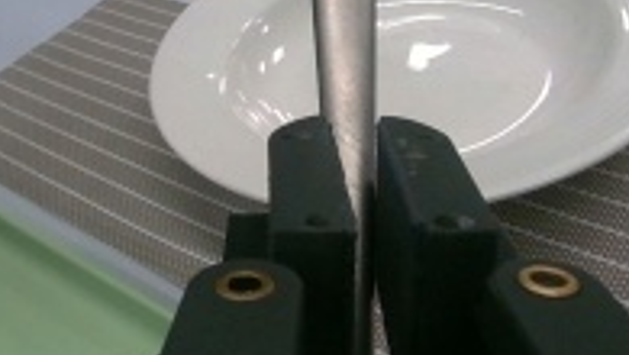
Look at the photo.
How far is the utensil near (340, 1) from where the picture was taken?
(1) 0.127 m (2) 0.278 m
1
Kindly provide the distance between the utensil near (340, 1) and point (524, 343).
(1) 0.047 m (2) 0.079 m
2
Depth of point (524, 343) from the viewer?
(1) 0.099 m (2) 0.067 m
2
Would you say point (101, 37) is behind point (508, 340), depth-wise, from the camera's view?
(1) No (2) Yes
2
